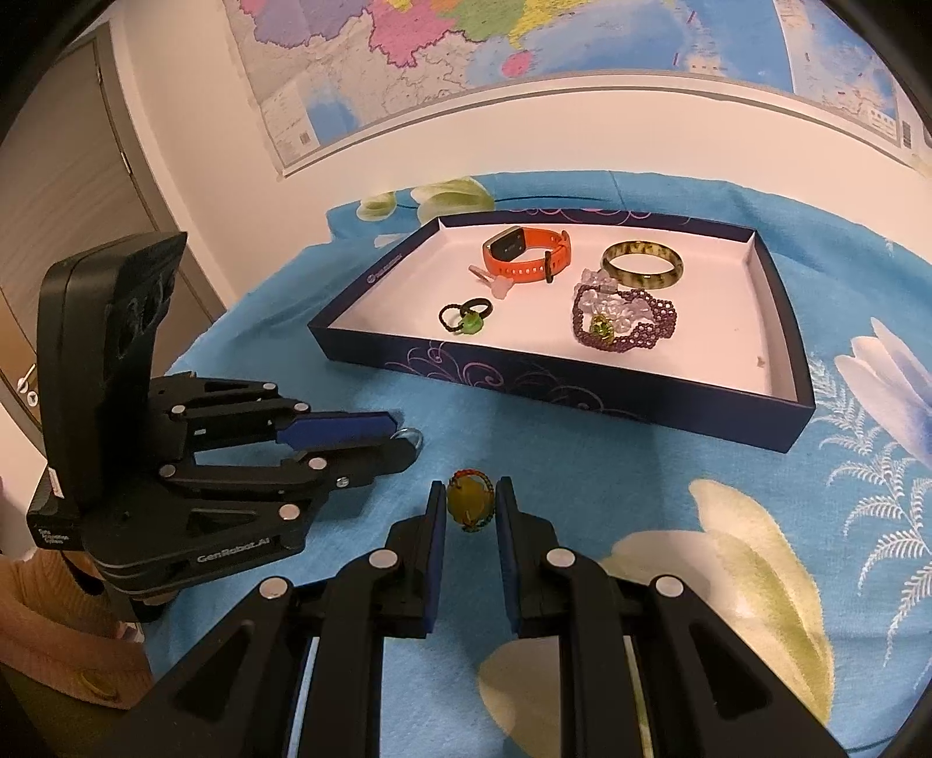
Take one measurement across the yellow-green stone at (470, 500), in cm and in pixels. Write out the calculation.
True size ≈ 2.4 cm
Edge pixels: (470, 468), (470, 533)
Size in the image = 533 − 468 = 65 px
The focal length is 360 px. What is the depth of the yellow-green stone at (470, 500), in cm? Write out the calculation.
Depth = focal length × true size ÷ size in the image = 360 × 2.4 ÷ 65 = 13.3 cm
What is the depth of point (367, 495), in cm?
16.3
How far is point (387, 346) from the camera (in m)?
0.202
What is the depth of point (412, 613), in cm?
6.6
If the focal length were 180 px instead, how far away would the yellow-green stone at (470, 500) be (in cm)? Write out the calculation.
Depth = focal length × true size ÷ size in the image = 180 × 2.4 ÷ 65 = 6.6 cm
